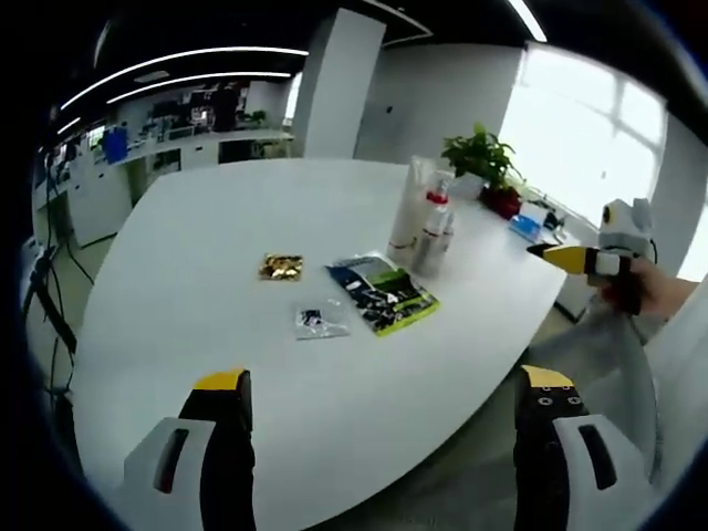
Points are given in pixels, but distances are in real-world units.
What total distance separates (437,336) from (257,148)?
3.516m

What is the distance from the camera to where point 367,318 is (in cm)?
29.4

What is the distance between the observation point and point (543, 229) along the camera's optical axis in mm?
1031

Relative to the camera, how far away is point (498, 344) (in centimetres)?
29.9

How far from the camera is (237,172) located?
2.340 ft

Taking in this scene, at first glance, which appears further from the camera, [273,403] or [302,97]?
[302,97]

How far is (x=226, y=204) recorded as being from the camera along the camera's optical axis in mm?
476

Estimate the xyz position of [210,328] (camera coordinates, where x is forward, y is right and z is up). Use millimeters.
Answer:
(219, -195, -65)

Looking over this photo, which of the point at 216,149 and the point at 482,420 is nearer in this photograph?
the point at 482,420

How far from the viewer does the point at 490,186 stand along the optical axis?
98.9 cm

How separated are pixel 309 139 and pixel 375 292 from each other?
269.5 cm

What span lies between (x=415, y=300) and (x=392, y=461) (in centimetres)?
22.5

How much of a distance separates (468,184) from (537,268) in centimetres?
56.3

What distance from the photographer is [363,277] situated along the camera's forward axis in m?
0.356

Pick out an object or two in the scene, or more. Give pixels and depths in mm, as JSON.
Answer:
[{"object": "white table", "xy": [199, 254], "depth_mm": 311}, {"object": "potted plant", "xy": [478, 155], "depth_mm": 904}]

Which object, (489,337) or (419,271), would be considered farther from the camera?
(419,271)

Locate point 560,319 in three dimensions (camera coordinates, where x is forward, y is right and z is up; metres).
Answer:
(1.708, 1.756, -0.445)

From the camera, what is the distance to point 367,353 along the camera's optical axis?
252mm
